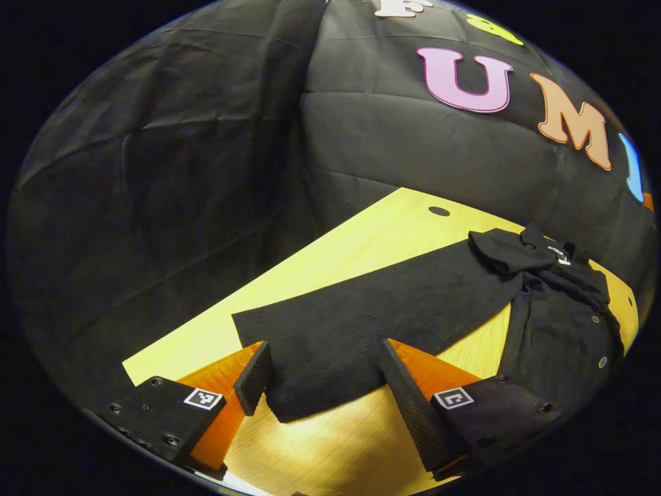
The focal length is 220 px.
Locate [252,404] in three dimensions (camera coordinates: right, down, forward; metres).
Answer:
(-0.041, 0.092, 0.080)

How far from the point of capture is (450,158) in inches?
20.70

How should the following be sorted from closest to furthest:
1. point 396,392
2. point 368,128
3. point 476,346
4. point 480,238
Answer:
point 396,392
point 476,346
point 480,238
point 368,128

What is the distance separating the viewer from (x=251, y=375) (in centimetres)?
9.3

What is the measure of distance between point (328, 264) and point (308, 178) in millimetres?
618

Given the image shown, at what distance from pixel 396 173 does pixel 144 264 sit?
73.8 cm

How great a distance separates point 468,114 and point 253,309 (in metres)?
0.733

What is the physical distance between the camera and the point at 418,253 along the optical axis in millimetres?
291

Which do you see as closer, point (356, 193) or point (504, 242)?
point (504, 242)

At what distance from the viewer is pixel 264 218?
25.52 inches

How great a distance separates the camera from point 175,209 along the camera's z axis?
0.377m

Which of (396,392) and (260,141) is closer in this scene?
(396,392)

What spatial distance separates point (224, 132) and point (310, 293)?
1.587 ft

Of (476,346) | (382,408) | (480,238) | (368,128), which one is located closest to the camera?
(382,408)

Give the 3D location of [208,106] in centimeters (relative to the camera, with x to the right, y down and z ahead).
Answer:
(-28.1, -37.4, 34.1)

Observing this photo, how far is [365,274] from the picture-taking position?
0.803ft

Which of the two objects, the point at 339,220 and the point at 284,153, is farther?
the point at 339,220

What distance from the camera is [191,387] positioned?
61 millimetres

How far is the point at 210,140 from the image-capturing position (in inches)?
15.44

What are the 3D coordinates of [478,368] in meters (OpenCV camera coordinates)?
(0.136, 0.124, 0.135)

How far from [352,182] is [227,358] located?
2.351 ft

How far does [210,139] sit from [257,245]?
0.385 meters

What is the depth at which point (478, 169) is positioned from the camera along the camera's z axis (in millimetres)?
494
